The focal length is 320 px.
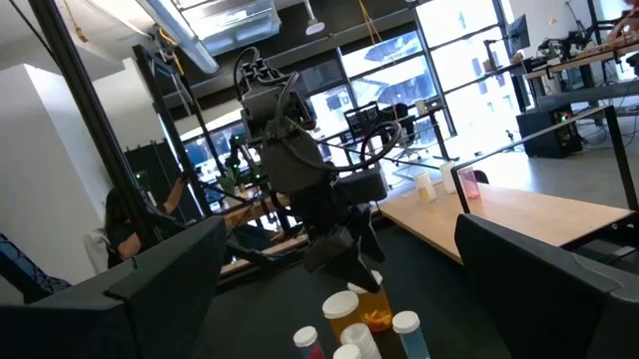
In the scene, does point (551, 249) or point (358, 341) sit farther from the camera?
point (358, 341)

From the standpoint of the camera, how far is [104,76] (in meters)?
3.53

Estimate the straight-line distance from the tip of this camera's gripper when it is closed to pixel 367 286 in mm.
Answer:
293

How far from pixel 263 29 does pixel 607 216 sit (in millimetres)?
3896

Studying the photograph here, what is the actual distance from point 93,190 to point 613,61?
4984 millimetres

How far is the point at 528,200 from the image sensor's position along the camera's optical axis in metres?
0.52

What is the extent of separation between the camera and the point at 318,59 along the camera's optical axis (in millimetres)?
3851

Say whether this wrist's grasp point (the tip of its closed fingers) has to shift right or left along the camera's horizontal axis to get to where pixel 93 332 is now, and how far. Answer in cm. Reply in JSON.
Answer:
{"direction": "left", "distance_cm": 4.7}

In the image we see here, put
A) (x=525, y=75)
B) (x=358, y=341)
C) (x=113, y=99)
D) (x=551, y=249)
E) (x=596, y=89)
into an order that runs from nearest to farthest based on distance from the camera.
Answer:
1. (x=551, y=249)
2. (x=358, y=341)
3. (x=596, y=89)
4. (x=525, y=75)
5. (x=113, y=99)

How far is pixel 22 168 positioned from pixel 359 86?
369.1 cm

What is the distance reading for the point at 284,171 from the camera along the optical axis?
0.33 m

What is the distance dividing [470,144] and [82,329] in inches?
158.42

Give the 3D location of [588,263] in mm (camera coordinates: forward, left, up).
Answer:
(71, -59, -18)

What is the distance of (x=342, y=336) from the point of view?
34.3 cm

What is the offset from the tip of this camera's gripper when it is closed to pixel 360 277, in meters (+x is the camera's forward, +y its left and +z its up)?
(0.264, -0.037, -0.094)

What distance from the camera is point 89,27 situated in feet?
9.96

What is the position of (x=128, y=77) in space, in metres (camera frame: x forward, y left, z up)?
(3.541, 2.096, 1.129)

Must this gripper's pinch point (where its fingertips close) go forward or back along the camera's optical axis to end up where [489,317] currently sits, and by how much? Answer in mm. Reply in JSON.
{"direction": "forward", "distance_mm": 257}

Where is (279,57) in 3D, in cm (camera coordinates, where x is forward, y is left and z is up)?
(386.5, 47.9, 146.1)

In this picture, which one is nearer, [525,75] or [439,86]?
[525,75]

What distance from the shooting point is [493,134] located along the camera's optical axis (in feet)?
12.05

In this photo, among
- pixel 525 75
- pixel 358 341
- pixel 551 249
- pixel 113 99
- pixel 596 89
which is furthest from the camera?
pixel 113 99

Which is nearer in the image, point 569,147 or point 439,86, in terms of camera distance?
point 569,147

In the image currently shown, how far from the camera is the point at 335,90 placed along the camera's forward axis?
383.8 cm

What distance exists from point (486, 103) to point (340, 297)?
4.02 m

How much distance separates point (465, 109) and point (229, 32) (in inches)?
111.09

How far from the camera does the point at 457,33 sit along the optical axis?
3.74 metres
